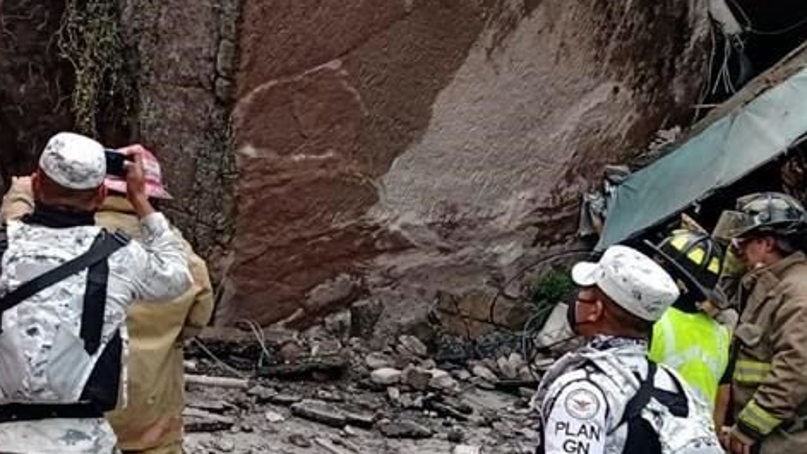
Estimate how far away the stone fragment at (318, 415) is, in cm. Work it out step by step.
Opposite edges: (290, 406), (347, 421)
Physical size ≈ 34.2 cm
Apparent size = √((347 − 290)² + (421 − 406)²) = 59 px
Focal length ≈ 1070 px
Distance = focal length × physical size / apparent size = 1070 × 34.2 / 59 = 620.2 cm
